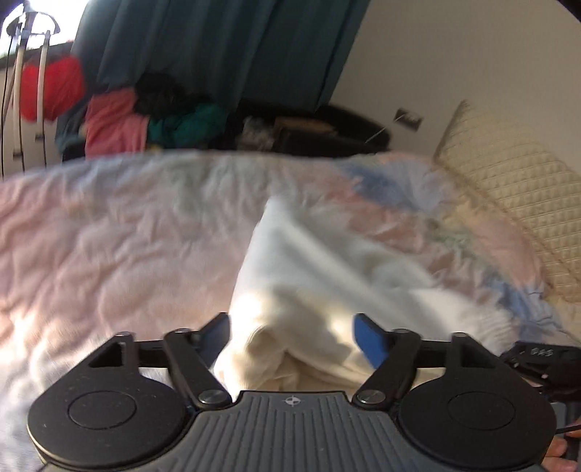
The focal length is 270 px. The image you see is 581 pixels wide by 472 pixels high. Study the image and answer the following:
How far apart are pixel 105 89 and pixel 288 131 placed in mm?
925

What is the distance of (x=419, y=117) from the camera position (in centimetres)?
124.0

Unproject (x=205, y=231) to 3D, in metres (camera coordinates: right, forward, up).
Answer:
(-0.123, 0.371, 0.031)

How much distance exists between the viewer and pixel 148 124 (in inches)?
35.84

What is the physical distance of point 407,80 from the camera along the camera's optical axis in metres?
1.241

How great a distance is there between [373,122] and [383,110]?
4.24 inches

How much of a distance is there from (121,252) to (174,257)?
0.070 m

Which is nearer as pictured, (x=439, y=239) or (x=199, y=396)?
(x=199, y=396)

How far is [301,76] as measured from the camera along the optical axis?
155.7cm

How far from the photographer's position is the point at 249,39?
117.4 cm

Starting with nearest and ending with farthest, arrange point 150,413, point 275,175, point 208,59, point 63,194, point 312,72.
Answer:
1. point 150,413
2. point 63,194
3. point 275,175
4. point 208,59
5. point 312,72

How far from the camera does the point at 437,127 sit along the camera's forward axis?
1.165 metres

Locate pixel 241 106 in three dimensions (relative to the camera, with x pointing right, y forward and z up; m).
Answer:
(-0.306, 1.437, 0.878)

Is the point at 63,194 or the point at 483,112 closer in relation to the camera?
the point at 63,194

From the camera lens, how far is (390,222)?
584 millimetres

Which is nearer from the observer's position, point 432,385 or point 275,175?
point 432,385

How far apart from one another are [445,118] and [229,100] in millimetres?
1206

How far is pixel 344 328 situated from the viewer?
206mm

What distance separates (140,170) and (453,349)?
1.649ft

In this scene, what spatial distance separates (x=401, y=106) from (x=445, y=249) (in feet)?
3.817

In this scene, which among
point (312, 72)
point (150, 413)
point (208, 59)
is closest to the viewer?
point (150, 413)

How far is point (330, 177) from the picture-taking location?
65.7cm

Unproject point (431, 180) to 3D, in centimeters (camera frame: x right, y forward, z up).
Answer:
(43.3, 75.1, 22.9)
